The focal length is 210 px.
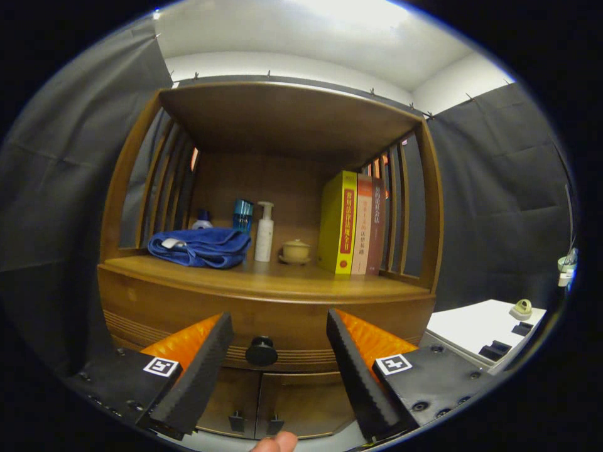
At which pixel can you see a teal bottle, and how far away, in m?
(242,215), 0.546 m

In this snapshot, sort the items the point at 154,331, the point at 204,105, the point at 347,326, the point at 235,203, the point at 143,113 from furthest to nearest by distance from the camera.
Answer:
the point at 235,203 > the point at 204,105 > the point at 143,113 > the point at 154,331 > the point at 347,326

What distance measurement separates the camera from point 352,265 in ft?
1.51

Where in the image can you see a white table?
[485,326]

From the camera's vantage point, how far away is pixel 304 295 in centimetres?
25.0

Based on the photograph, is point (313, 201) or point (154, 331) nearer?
point (154, 331)

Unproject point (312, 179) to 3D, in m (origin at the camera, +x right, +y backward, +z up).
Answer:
(0.038, -0.656, 0.175)

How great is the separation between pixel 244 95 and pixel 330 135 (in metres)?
0.24

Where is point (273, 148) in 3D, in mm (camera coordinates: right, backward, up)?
(-80, -584, 273)

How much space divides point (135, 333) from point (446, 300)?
5.009ft

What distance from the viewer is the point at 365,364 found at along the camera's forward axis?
73 millimetres

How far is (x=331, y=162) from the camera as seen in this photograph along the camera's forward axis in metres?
0.66

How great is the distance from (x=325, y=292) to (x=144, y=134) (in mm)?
453

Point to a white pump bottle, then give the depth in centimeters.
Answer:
(264, 233), 56.7 centimeters

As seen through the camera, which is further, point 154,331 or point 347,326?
point 154,331

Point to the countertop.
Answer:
(276, 280)

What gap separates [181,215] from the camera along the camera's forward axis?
0.53m

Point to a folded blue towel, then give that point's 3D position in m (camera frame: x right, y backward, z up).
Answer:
[202,247], at (-0.176, -0.335, -0.044)

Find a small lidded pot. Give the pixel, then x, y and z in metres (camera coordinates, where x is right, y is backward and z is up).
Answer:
(296, 251), at (-0.012, -0.536, -0.076)

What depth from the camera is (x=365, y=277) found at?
41.5cm

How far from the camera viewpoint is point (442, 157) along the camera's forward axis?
1255 millimetres

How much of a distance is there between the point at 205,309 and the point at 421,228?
4.106 ft

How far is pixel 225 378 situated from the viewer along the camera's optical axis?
205 millimetres
